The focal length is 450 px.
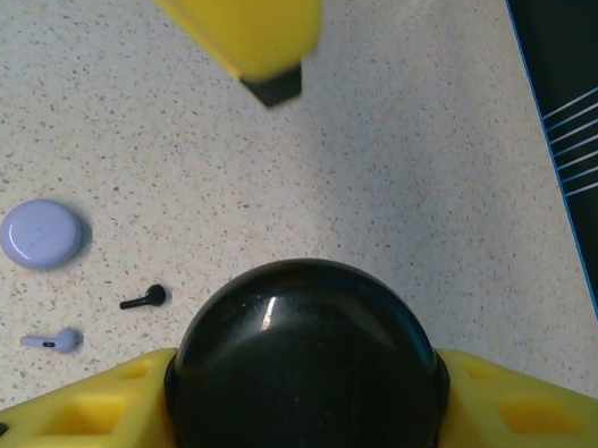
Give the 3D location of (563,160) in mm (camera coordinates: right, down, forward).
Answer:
(343, -83, 569)

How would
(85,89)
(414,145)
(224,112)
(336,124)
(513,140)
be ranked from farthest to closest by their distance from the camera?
1. (513,140)
2. (414,145)
3. (336,124)
4. (224,112)
5. (85,89)

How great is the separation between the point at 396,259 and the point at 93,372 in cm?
27.2

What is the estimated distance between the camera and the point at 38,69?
349 millimetres

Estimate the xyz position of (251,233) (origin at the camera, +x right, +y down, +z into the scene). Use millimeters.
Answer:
(-41, 8, 379)

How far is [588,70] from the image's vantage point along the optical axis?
21.20 inches

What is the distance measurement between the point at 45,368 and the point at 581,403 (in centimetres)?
32.1

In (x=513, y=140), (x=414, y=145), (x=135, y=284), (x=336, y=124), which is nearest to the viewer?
(x=135, y=284)

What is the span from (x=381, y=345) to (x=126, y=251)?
29.9 cm

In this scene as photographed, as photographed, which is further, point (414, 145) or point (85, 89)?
point (414, 145)

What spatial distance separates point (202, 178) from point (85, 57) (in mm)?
141

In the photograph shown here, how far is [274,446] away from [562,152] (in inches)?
24.33

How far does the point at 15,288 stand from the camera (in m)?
0.303

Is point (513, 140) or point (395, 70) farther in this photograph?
point (513, 140)

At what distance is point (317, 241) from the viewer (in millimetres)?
401

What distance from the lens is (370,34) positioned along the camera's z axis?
1.638 ft

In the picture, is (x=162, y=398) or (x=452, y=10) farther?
(x=452, y=10)

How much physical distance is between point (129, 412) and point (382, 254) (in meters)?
0.371

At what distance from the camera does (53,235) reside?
0.307 metres

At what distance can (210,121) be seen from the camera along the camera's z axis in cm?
39.4

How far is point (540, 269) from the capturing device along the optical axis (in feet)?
1.627

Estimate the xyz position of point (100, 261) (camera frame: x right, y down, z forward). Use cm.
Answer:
(-14.7, 2.8, 32.8)

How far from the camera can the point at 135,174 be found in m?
0.356
